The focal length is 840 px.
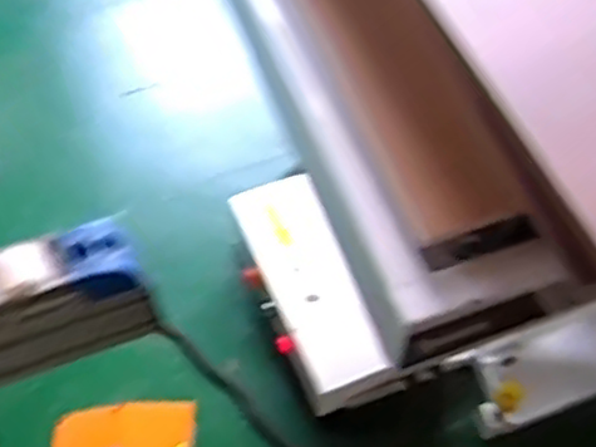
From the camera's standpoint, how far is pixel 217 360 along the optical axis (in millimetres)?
1425

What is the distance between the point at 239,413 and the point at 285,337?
5.69 inches

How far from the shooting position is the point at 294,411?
1367 mm

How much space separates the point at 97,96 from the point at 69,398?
0.831 metres

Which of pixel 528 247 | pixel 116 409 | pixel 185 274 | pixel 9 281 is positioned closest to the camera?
pixel 9 281

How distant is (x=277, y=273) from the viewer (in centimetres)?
137.5

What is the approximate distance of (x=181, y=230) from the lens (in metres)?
1.600

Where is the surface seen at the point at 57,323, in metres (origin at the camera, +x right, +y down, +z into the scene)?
(-0.156, 0.065, 0.565)

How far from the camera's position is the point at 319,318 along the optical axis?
1338 millimetres

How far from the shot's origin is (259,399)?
137.8 centimetres

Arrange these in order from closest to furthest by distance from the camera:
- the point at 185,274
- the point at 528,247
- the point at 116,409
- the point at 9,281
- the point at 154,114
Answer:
the point at 9,281, the point at 528,247, the point at 116,409, the point at 185,274, the point at 154,114

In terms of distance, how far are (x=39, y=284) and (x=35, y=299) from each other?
0.033 feet

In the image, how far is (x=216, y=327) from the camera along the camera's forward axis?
1.457 meters

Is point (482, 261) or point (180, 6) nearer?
point (482, 261)

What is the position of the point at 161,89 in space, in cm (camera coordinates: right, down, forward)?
(-30.0, -29.5, 191.5)

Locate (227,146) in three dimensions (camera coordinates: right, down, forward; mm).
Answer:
(-136, -152, 1684)

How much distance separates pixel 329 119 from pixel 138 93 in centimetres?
119.4

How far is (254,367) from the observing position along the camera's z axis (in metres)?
1.401

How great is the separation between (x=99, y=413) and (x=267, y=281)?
32.5 cm

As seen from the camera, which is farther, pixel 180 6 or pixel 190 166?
pixel 180 6

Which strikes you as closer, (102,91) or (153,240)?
(153,240)

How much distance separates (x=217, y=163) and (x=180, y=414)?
54.8 cm

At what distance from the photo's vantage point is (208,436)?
1.355 meters
